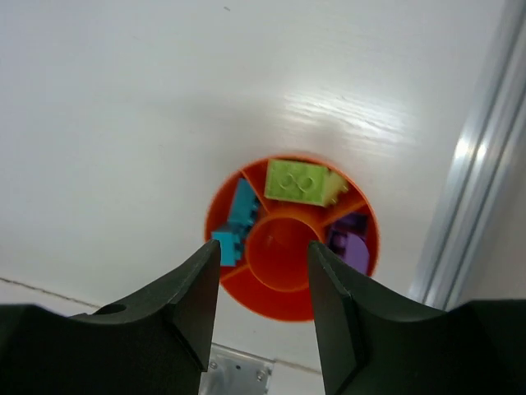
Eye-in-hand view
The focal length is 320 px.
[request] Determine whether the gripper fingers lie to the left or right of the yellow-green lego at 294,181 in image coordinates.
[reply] Left
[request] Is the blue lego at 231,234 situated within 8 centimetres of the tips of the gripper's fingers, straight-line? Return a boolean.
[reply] False
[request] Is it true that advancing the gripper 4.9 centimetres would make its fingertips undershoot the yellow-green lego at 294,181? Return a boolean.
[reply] True
